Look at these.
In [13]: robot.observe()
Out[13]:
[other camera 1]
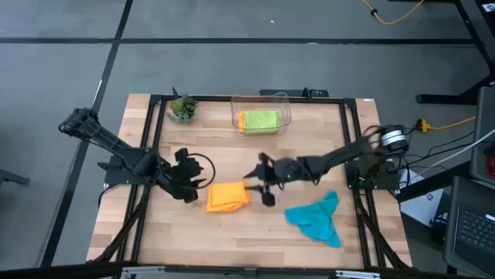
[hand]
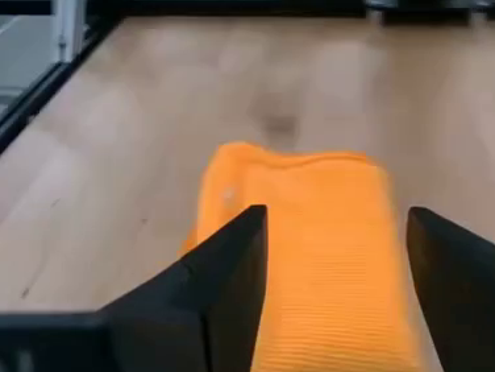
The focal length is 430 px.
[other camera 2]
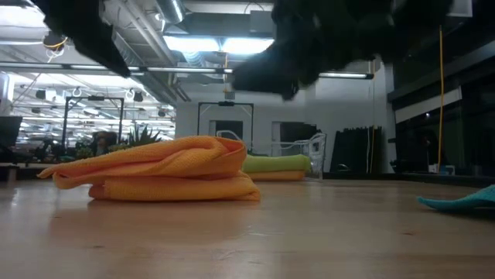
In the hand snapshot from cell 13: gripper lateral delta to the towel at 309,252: 0.008m left
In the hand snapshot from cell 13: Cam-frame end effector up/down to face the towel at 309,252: down
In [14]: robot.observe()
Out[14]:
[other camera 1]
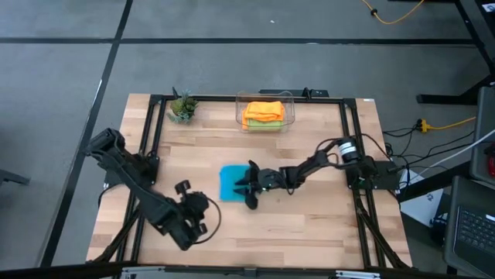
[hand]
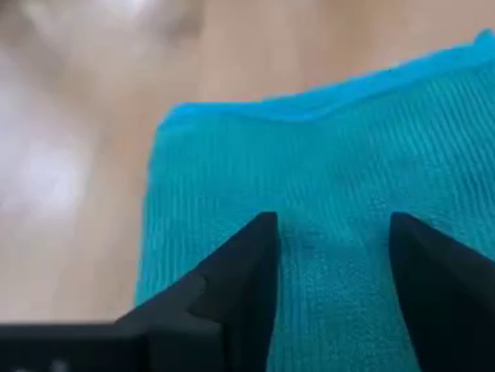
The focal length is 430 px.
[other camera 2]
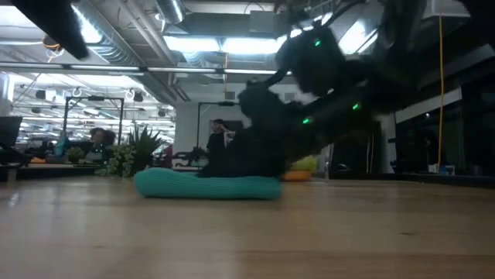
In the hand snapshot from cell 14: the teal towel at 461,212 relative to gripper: 0.030m right, 0.004m up, 0.004m forward
